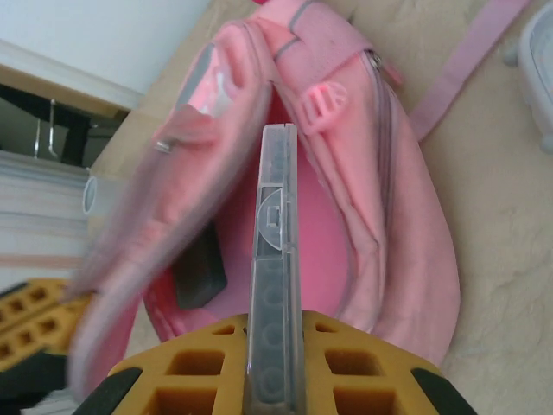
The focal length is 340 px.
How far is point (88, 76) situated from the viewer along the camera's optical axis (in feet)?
2.50

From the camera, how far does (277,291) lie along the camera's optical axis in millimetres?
71

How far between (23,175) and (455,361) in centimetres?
101.2

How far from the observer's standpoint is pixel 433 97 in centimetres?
27.1

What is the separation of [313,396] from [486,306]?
21.6cm

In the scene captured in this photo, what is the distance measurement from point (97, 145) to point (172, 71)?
2.60 metres

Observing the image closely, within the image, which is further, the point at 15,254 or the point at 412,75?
the point at 15,254

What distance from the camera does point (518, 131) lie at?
0.23m

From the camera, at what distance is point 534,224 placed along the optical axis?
8.31 inches

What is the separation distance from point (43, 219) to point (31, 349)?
2.669 ft

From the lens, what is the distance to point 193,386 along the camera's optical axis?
0.06 m

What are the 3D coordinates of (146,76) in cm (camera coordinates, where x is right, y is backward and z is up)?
(-30.6, -78.0, 30.2)

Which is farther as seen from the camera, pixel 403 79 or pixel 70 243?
pixel 70 243

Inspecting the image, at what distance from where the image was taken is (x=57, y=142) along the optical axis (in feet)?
8.61

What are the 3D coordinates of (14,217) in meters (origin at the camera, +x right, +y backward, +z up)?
(-0.640, -0.810, -0.026)

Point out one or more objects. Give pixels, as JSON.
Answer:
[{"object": "flat clear plastic case", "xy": [275, 259]}]

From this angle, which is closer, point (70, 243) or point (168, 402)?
point (168, 402)

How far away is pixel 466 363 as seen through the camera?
22.5 cm
